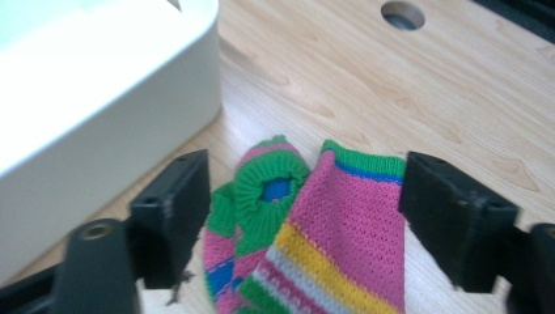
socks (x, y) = (314, 229)
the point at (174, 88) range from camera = 0.157 m
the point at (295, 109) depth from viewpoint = 0.242 m
